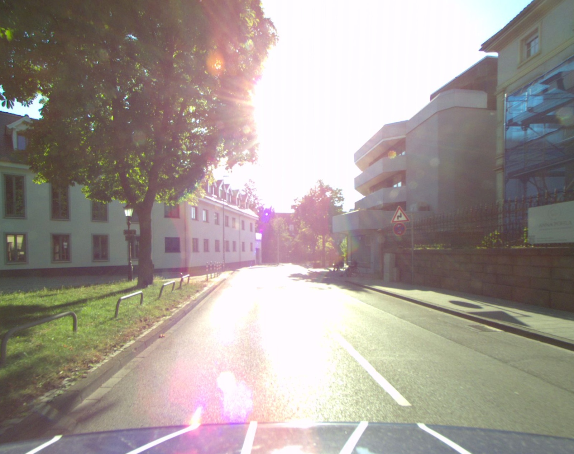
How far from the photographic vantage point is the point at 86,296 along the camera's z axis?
10.4m

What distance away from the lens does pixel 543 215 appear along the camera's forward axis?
9.12 meters

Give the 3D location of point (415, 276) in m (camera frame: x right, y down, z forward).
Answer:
(5.70, 2.32, 15.42)

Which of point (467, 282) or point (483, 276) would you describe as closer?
point (483, 276)

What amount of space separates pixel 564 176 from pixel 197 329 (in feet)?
39.1

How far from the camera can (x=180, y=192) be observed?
16.3m

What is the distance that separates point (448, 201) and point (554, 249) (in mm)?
17047

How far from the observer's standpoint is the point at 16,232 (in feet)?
62.0

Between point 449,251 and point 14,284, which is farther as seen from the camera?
point 14,284

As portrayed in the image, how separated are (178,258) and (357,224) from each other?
14500 millimetres

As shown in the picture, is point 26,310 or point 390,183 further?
point 390,183

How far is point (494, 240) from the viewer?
1085 centimetres

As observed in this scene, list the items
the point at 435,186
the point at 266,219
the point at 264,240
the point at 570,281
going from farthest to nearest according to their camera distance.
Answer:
the point at 266,219 → the point at 264,240 → the point at 435,186 → the point at 570,281

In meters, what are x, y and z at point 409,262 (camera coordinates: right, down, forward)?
(5.66, 1.75, 16.07)

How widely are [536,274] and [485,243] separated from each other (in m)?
2.19

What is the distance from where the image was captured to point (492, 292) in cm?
1055

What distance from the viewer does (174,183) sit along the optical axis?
549 inches

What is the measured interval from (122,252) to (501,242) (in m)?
22.8

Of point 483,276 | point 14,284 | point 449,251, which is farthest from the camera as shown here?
point 14,284

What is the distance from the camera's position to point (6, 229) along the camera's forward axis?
18476 mm

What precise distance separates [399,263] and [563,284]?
8.89 meters

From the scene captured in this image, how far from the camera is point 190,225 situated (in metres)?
27.4

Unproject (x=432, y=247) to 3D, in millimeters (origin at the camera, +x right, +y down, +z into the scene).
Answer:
(5998, 926, 14454)
